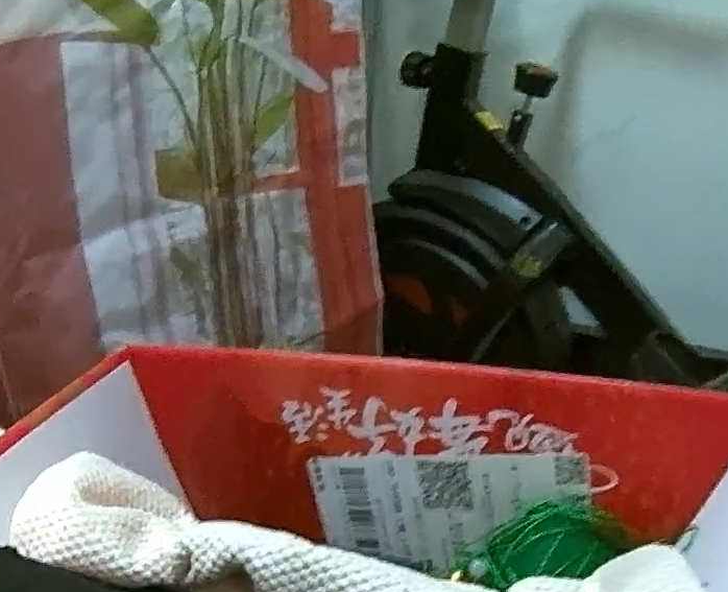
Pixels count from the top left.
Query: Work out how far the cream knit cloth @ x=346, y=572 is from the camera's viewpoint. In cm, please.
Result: 23.7 cm or so.
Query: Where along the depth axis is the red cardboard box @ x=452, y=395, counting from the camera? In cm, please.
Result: 32.5 cm, roughly.
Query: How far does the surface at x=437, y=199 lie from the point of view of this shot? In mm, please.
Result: About 1048 mm.
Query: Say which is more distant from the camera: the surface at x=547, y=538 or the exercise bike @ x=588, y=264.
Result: My answer is the exercise bike @ x=588, y=264.
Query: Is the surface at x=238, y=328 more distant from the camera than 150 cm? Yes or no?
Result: no
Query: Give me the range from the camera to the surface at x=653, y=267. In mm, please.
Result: I'd estimate 1165 mm.
